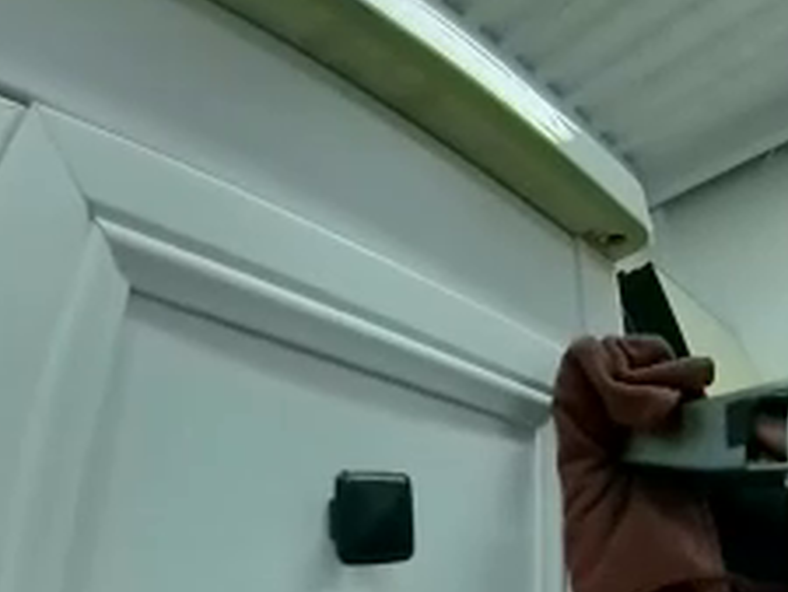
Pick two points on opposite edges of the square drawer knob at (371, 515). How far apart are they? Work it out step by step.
Physical span ≈ 3.1 cm
Endpoints: (371, 471), (371, 565)
Span in the image = 565 - 471 = 94 px
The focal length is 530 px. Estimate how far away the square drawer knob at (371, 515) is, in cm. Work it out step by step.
Distance from the camera = focal length · physical span / span in the image = 530 · 3.1 / 94 = 17.5 cm
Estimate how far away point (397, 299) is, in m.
0.218
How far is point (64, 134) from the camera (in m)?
0.147
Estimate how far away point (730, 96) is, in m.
2.241
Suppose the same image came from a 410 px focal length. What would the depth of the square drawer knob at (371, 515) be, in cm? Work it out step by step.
Distance from the camera = focal length · physical span / span in the image = 410 · 3.1 / 94 = 13.5 cm
